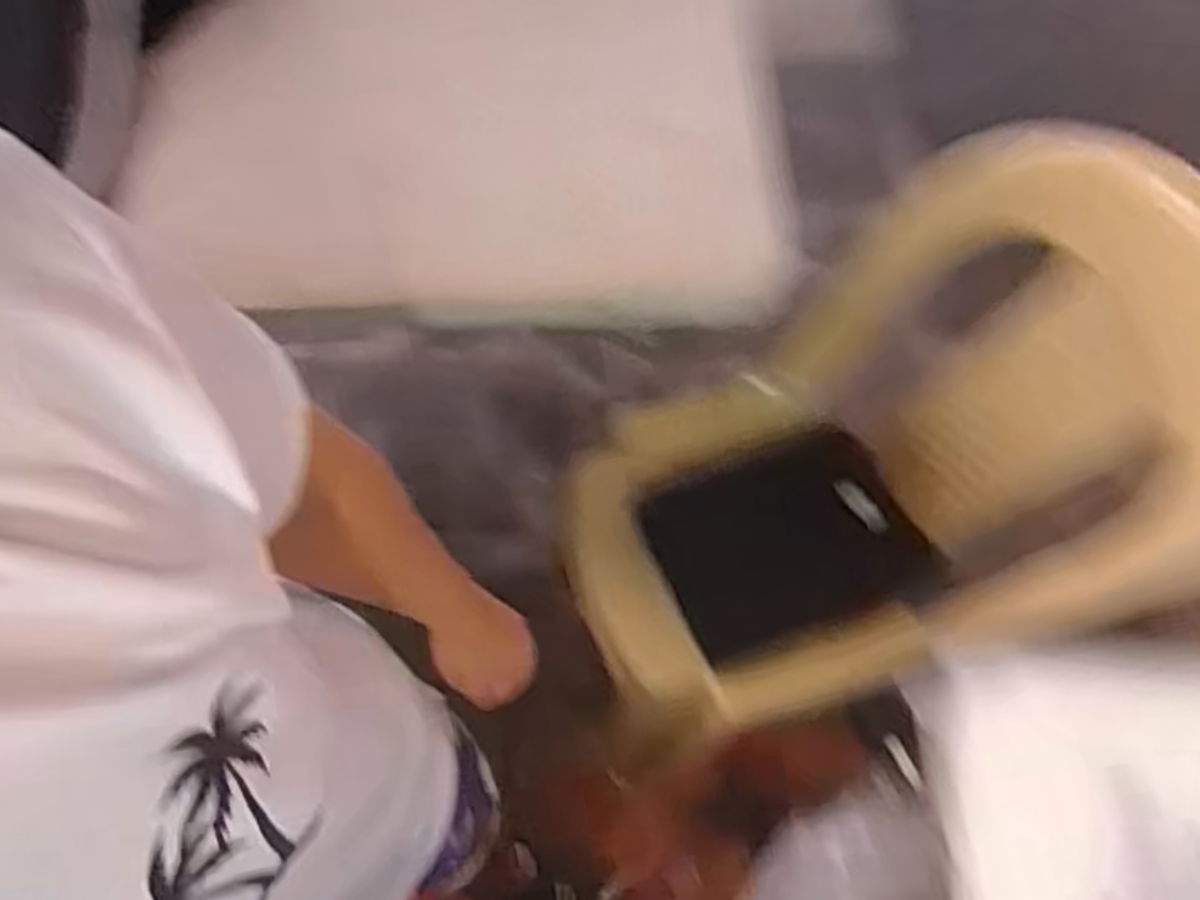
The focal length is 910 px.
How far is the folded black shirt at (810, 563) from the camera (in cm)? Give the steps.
Opposite edges: (667, 587), (900, 506)
Physical size ≈ 28.5 cm
Size in pixels = √((900 − 667)² + (587 − 506)²) = 247 px
Distance from the camera = focal length × physical size / size in pixels = 910 × 28.5 / 247 = 105.0 cm
